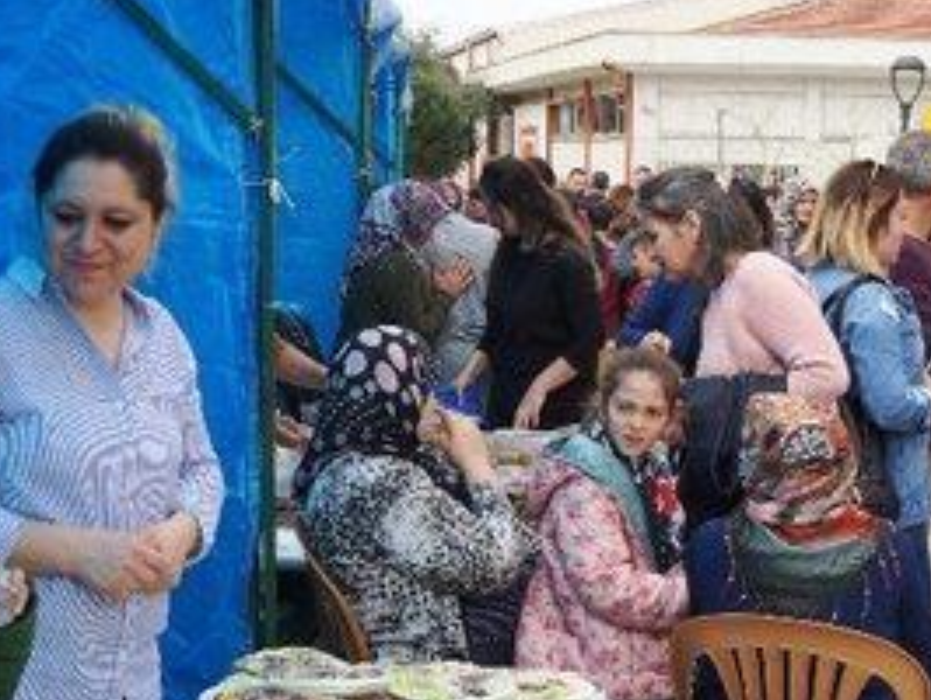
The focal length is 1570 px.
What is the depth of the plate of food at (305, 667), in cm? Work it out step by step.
Opposite edges: (233, 663), (381, 675)
Real size ≈ 29.8 cm
Size in pixels = sqrt((381 - 233)^2 + (675 - 663)^2) = 148 px
Distance from the camera = focal length * real size / size in pixels = 1570 * 29.8 / 148 = 316.1 cm
